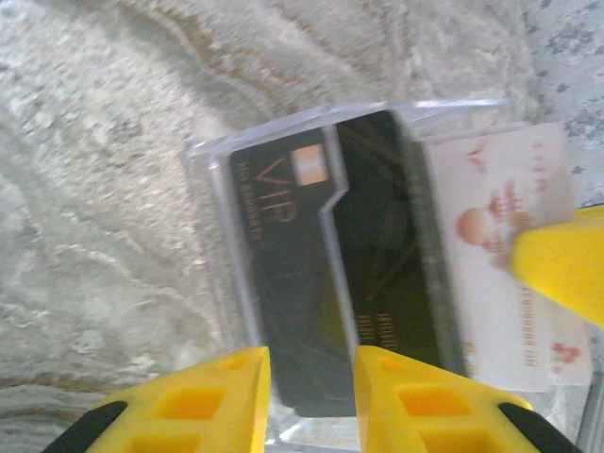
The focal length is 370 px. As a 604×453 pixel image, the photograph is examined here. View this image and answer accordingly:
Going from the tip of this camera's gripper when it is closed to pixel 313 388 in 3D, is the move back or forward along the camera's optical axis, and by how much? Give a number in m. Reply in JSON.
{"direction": "forward", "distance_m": 0.025}

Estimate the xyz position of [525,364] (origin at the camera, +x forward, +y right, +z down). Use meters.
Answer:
(0.124, 0.074, 0.046)

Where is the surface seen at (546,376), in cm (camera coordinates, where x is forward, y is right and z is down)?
(12.3, 8.1, 5.0)

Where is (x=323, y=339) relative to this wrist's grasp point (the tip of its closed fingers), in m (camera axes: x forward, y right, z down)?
(0.021, 0.004, -0.001)

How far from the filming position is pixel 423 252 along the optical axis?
10.0 cm

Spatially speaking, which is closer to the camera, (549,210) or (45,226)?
(45,226)

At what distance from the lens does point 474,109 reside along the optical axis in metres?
0.299

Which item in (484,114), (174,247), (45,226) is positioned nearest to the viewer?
(45,226)

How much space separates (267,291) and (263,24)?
0.351 feet

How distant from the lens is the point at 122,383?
0.099 m

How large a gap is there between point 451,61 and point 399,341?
0.247 meters

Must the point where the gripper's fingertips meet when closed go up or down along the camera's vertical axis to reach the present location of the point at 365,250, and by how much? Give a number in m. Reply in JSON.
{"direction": "up", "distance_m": 0.028}

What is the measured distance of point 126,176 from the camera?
106 mm

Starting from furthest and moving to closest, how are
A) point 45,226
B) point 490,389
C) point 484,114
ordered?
point 484,114
point 45,226
point 490,389

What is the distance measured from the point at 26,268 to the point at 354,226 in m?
0.083

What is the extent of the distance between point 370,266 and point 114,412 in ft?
0.227

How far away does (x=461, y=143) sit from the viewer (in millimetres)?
119

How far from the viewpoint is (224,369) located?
0.250ft

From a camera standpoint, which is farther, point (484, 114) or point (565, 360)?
point (484, 114)

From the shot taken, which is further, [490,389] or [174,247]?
[174,247]

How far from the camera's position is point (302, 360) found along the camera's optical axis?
11.8 centimetres

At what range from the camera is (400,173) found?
9.9 centimetres

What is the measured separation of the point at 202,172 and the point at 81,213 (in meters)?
0.039

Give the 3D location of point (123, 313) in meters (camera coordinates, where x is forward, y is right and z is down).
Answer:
(0.101, -0.050, 0.024)

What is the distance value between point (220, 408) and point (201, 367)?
0.017 m

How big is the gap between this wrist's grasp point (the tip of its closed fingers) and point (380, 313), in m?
0.026

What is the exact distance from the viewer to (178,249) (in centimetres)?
11.4
